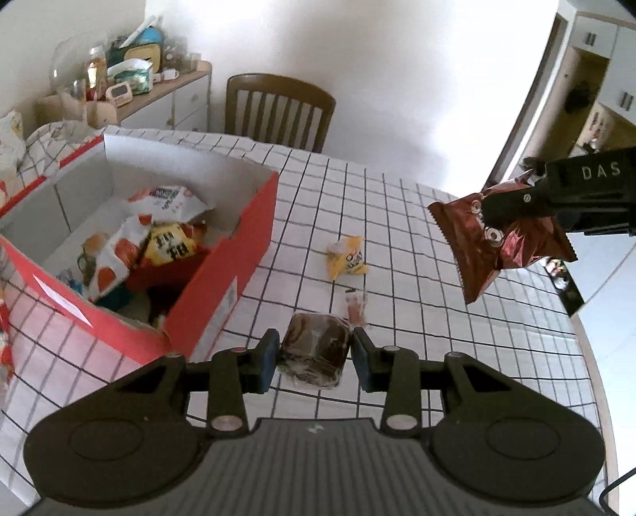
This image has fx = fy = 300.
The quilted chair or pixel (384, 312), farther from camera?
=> No quilted chair in view, so I can't say.
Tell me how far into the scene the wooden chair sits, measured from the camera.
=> approximately 1032 mm
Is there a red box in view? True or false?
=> true
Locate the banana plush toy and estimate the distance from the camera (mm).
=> I can't spot any banana plush toy.
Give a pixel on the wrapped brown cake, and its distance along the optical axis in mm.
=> (313, 356), 121 mm
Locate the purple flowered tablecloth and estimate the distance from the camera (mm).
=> I can't see the purple flowered tablecloth here.
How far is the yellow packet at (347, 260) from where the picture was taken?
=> approximately 340 mm
